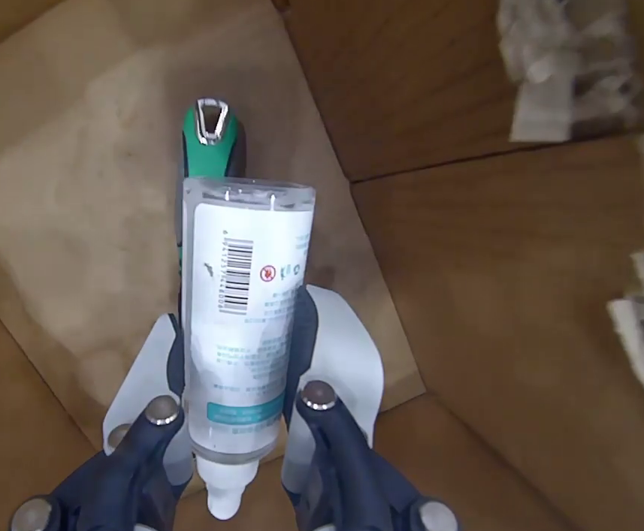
[request] Compare pixel (298, 133) with pixel (602, 455): which one is closer to the camera?
[reply] pixel (602, 455)
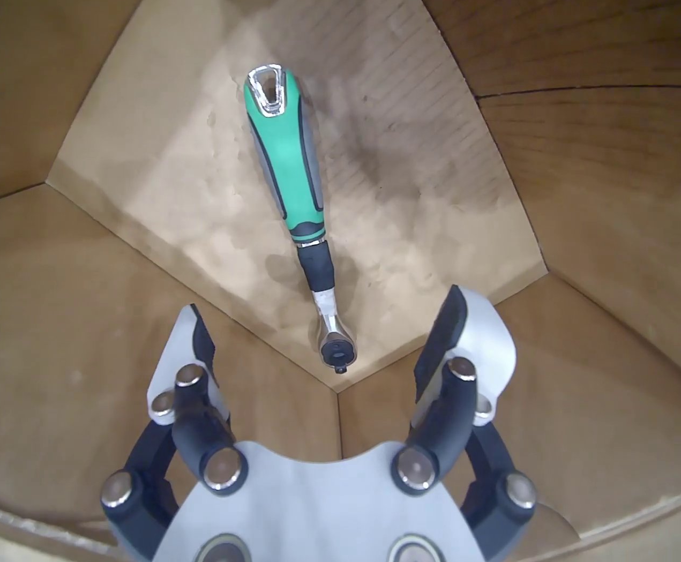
[request] Compare pixel (571, 295) with pixel (47, 431): which one is closer to the camera?
[reply] pixel (47, 431)
